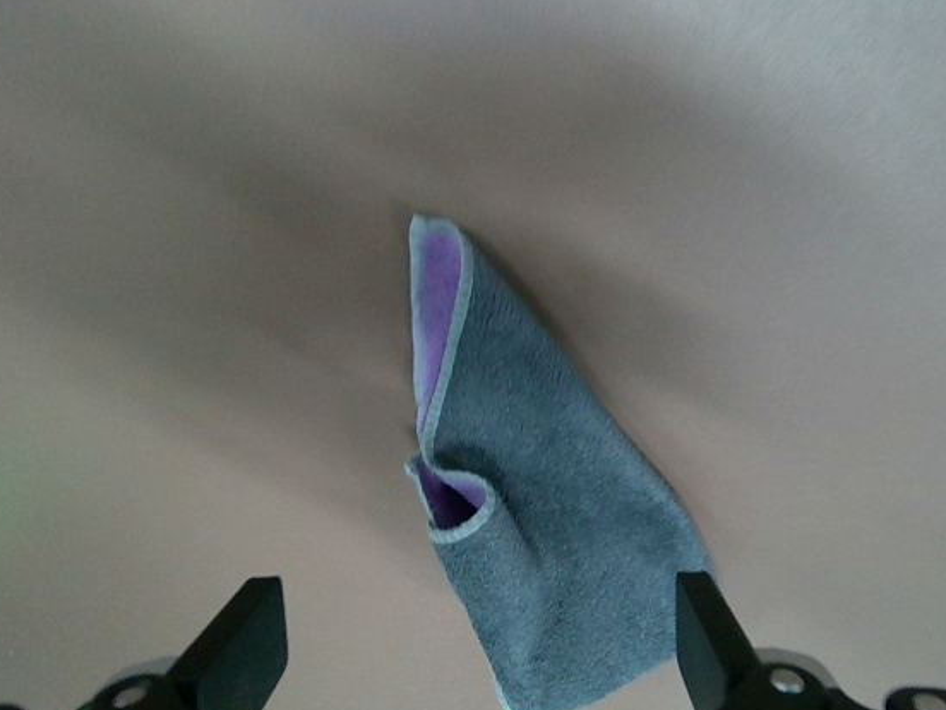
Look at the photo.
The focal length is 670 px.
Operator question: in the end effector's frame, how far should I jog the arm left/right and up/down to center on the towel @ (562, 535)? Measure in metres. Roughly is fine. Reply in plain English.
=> To line the gripper up with the towel @ (562, 535) in its own frame, it should move 0.03m to the right and 0.04m down.
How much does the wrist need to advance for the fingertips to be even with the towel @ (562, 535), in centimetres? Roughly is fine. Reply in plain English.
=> The forward distance from the fingertips along the gripper's pointing direction to the towel @ (562, 535) is 13cm.
